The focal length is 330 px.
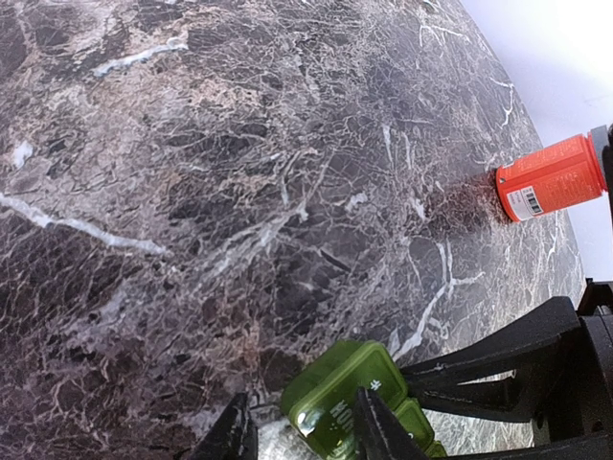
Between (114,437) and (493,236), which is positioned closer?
(114,437)

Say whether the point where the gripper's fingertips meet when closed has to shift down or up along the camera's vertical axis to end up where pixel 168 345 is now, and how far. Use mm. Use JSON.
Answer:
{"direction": "up", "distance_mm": 18}

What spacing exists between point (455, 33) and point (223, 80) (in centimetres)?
31.9

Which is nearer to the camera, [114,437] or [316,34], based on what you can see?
[114,437]

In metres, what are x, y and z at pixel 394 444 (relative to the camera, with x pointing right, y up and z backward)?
(0.021, -0.048, -0.061)

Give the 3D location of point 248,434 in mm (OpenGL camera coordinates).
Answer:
(-14, -58, -81)

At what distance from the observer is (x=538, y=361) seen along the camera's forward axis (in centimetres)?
9.4

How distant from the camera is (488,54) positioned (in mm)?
352

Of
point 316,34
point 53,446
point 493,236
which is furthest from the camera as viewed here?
point 493,236

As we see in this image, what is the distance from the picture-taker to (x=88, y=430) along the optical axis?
2.86 inches

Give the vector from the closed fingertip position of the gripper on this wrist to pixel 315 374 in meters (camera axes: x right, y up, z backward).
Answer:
(0.003, 0.006, -0.011)

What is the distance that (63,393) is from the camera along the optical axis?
72mm

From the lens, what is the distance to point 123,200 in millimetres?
96

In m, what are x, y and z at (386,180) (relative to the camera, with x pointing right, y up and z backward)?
(0.045, 0.026, -0.163)

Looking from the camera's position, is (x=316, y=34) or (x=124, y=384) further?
(x=316, y=34)

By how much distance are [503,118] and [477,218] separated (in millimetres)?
181

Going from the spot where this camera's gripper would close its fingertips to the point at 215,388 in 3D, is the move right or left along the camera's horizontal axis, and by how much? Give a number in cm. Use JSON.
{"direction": "left", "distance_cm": 2.9}

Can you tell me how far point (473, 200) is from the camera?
212 millimetres

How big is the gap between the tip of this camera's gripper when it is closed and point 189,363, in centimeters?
3.9

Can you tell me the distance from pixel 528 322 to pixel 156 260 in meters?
0.13

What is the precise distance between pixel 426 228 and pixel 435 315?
0.157 feet

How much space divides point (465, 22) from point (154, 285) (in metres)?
0.47

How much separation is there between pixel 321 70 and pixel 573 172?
195mm

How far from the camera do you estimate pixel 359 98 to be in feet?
0.55

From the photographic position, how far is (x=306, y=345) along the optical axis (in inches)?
4.67

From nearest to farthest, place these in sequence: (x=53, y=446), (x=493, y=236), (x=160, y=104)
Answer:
(x=53, y=446)
(x=160, y=104)
(x=493, y=236)

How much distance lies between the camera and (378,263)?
14.7cm
